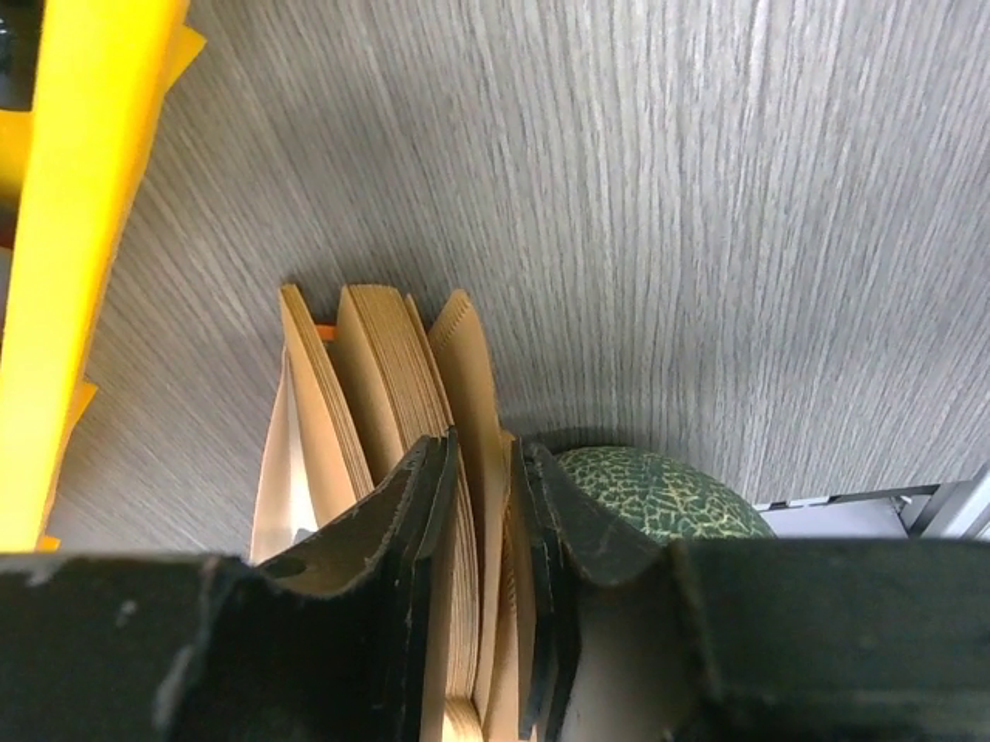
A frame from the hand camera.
the green netted melon distance from fingertips: 0.070 m
